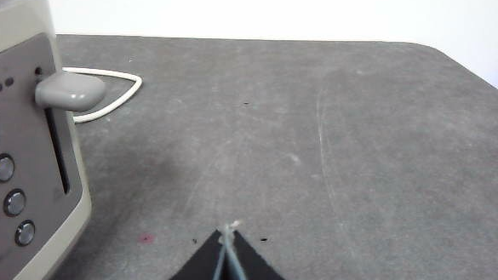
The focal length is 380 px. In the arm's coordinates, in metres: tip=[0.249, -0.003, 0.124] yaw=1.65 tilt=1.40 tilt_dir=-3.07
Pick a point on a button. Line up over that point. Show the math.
Button: pixel (2, 168)
Where the gripper would land: below the image
Offset right in the image: about -0.107 m
Offset up in the image: about 0.052 m
Image right, in the arm's axes = (cos(yaw), sin(yaw)) = (cos(1.65), sin(1.65)) = (-0.079, 0.997)
Image up, in the arm's axes = (-sin(yaw), cos(yaw)) = (-0.997, -0.079)
Move = offset right * image right + offset up * image up = -0.107 * (-0.079, 0.997) + 0.052 * (-0.997, -0.079) = (-0.043, -0.111) m
Goal = tip + move = (0.249, -0.003) + (-0.043, -0.111) = (0.206, -0.114) m
Length of the move = sqrt((-0.043)^2 + (-0.111)^2) = 0.119 m
Lined up already (within 0.02 m)? 0.119 >= 0.02, so no
